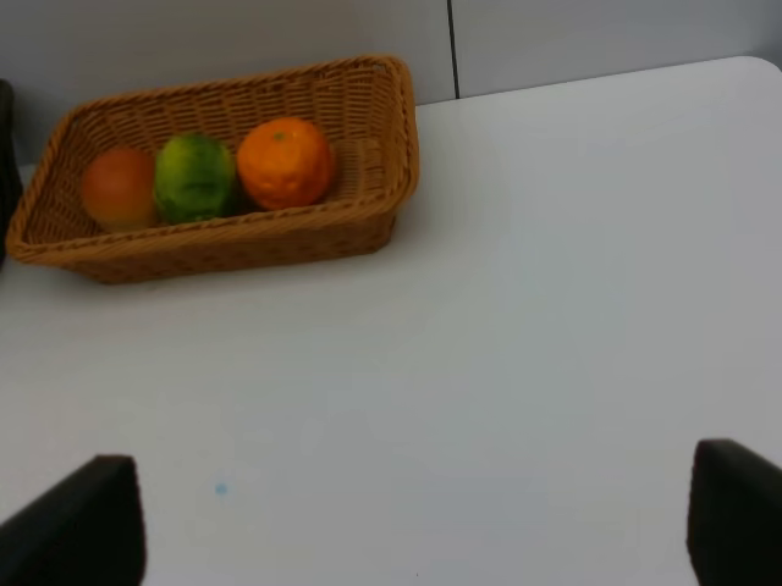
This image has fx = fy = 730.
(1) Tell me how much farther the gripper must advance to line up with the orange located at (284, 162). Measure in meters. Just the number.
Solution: 0.434
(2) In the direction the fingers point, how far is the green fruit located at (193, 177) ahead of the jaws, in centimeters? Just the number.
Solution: 41.5
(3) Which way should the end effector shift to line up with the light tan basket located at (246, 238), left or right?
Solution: left
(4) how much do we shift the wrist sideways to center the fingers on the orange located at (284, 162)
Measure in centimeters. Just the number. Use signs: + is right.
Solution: -7.9
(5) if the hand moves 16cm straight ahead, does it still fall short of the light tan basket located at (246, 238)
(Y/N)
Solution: Y.
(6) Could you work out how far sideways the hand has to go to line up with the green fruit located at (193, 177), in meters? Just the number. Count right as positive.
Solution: -0.140
